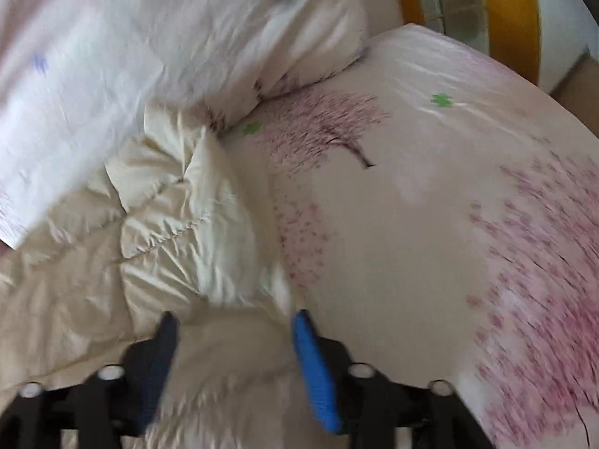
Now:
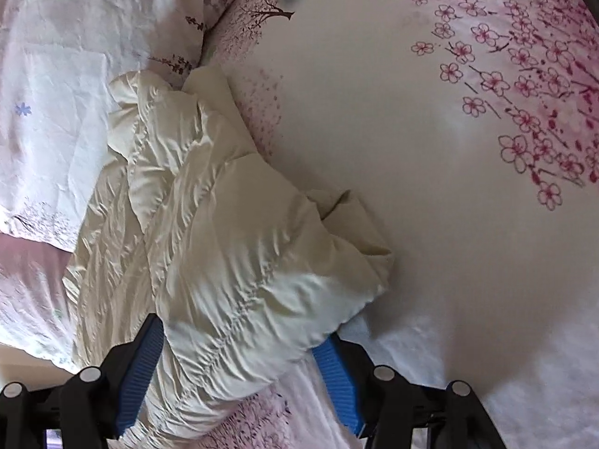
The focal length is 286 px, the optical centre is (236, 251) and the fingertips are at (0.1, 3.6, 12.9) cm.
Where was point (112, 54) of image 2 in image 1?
[170, 73]
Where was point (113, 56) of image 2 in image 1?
[169, 75]
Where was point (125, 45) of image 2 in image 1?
[187, 72]
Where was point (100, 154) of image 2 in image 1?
[84, 168]
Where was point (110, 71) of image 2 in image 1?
[154, 88]
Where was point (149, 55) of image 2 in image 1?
[200, 97]
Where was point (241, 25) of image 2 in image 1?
[304, 127]
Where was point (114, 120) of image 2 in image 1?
[136, 156]
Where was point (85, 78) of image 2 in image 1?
[125, 78]
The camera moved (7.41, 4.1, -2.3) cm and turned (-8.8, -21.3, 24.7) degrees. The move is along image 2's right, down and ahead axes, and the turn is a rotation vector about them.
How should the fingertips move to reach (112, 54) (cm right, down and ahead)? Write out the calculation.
Same point in image 1: (170, 73)
Lens distortion: too large to triangulate
Depth ≈ 20.6 cm
Right of the camera ≈ -11.9 cm
Down from the camera ≈ -18.8 cm
From the fingertips = (right, down, depth) - fingertips = (-11.9, -18.8, 20.6) - (0.1, 3.6, 12.9) = (-12.0, -22.4, 7.7) cm
Would closing now pinch that exact spot? no
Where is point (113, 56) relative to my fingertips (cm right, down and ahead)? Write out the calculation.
Same point in image 1: (169, 75)
Lens distortion: too large to triangulate
Depth ≈ 20.8 cm
Right of the camera ≈ -11.8 cm
Down from the camera ≈ -18.7 cm
From the fingertips = (right, down, depth) - fingertips = (-11.8, -18.7, 20.8) - (0.1, 3.6, 12.9) = (-11.9, -22.3, 7.9) cm
Would closing now pinch that exact spot? no
